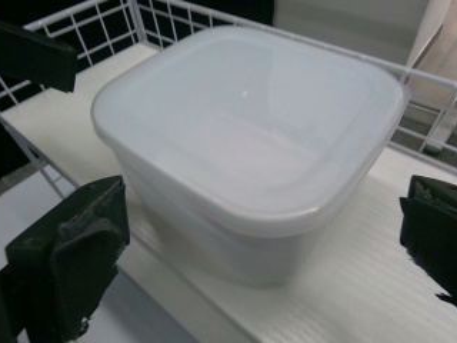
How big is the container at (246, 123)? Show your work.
Physical size ≈ 12.3 cm
Edge pixels: (168, 226), (294, 42)
Apparent size = √((294 − 168)² + (226 − 42)²) = 223 px
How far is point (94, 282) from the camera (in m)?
0.07
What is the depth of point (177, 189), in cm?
11.5
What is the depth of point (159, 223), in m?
0.17
